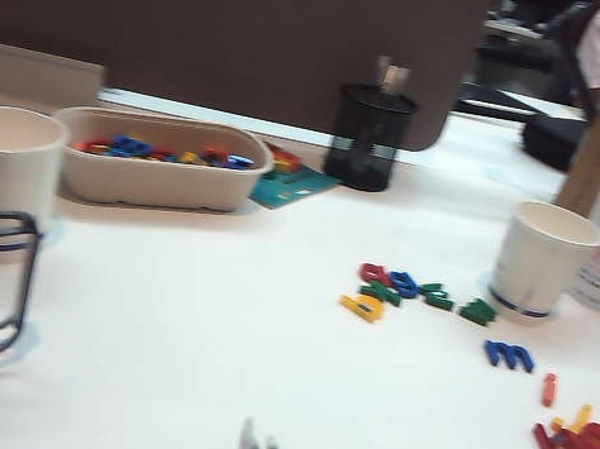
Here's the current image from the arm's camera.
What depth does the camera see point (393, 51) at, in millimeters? It's roughly 683 millimeters from the lens.
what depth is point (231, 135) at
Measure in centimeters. Somewhere near 57.9 centimeters.
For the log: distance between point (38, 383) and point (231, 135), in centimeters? 33.2 centimeters
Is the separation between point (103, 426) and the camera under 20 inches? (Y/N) Y
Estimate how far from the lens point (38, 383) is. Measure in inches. 12.0 inches, roughly.
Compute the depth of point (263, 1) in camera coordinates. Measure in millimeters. About 651 millimeters.
